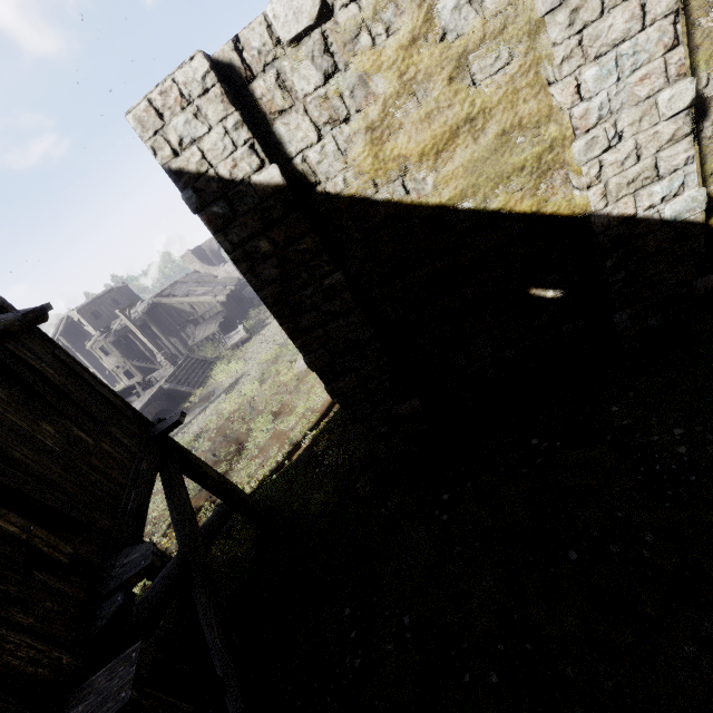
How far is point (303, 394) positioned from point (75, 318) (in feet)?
119

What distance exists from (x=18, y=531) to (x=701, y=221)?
340 inches

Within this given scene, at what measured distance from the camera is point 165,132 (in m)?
4.54

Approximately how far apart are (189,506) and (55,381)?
9.23ft

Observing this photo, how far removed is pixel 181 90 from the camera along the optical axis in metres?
4.32

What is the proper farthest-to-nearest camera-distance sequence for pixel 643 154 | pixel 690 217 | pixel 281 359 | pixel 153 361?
pixel 153 361, pixel 281 359, pixel 690 217, pixel 643 154

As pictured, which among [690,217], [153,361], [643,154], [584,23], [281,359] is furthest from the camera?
[153,361]

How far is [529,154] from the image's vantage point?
187 inches

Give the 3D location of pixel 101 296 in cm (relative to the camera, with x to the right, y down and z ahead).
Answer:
(-2767, -648, 3875)

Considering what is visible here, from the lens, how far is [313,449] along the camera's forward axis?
1091 centimetres

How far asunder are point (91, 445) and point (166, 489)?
5.24 feet

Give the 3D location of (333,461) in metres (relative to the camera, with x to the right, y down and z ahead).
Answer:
(-0.62, 2.86, 9.70)

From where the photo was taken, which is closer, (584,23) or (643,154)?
(584,23)

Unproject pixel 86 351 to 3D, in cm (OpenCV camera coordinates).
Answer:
(-3389, -63, 4472)

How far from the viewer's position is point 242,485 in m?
11.7

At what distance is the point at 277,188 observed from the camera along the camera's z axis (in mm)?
4812

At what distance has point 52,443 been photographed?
14.5ft

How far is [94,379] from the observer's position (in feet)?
20.7

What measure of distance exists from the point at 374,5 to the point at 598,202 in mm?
3656

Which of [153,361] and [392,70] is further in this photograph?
[153,361]

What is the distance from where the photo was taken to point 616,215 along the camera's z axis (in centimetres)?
483

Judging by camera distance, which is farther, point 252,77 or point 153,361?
point 153,361

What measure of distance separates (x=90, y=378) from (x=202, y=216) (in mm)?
3542
